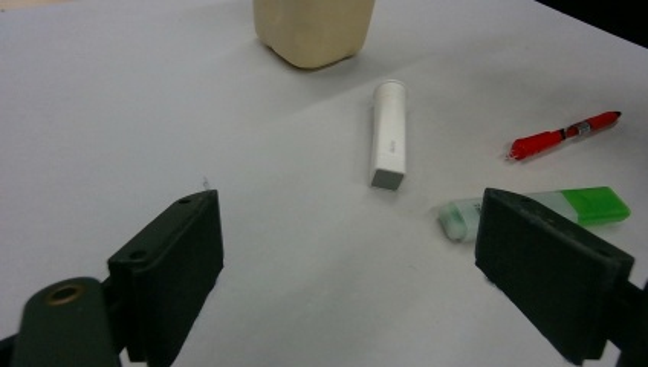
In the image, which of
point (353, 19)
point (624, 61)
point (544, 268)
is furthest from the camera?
point (624, 61)

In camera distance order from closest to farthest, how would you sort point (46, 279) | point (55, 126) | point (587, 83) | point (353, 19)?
point (46, 279), point (55, 126), point (353, 19), point (587, 83)

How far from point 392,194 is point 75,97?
229 millimetres

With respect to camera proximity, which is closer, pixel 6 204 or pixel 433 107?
pixel 6 204

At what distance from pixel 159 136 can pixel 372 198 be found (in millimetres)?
144

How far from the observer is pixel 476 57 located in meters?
0.348

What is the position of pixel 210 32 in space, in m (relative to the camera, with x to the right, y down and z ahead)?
(-0.107, -0.142, 0.312)

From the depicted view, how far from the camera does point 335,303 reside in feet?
0.529

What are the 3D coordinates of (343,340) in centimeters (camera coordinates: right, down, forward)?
(0.9, 7.1, 15.1)

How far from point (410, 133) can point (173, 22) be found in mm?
249

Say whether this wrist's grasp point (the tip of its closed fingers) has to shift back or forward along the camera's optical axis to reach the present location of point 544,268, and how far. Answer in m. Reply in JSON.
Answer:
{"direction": "back", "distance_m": 0.038}

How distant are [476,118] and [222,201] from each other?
8.46 inches

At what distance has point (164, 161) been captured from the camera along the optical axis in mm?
205

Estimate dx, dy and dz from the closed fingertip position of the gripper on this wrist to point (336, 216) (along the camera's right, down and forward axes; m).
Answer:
(-0.002, 0.012, 0.082)

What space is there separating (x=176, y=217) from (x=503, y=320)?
16.5cm

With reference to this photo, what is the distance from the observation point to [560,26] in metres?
0.430

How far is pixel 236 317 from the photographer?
0.151m

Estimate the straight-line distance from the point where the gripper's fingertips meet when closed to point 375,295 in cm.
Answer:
7.4

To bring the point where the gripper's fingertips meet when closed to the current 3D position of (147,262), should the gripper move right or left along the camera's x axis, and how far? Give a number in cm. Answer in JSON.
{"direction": "left", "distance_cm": 4.3}

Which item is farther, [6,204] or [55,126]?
[55,126]

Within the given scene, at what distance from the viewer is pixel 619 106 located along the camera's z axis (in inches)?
12.58

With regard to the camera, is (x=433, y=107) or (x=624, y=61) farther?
(x=624, y=61)

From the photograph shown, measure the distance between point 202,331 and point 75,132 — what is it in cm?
15.7

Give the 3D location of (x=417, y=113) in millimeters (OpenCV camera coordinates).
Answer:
(77, -57, 271)

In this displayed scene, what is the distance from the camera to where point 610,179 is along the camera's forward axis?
24.8 cm

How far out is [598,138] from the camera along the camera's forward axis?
281 mm

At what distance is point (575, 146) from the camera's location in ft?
0.885
